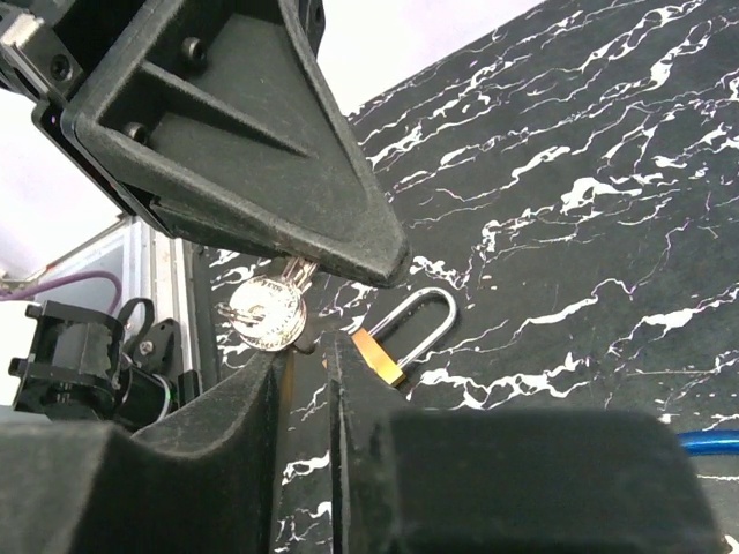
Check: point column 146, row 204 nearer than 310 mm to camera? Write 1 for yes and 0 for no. 1
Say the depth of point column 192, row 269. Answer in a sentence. The depth at point column 192, row 269 is 561 mm.
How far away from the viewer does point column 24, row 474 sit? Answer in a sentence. Seen from the camera, point column 24, row 474 lies at a depth of 29 mm.
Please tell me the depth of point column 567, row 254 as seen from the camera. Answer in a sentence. From where the picture was taken, point column 567, row 254 is about 396 mm away.
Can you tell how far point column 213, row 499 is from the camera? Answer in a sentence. The estimated depth of point column 213, row 499 from the camera is 50 mm.
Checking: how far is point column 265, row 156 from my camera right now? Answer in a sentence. Looking through the camera, point column 265, row 156 is about 126 mm away.
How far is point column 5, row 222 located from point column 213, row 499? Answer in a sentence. Measured point to point, point column 5, row 222 and point column 213, row 499 are 732 mm apart.
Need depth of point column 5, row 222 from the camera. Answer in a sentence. The distance between the camera and point column 5, row 222 comes out to 614 mm.
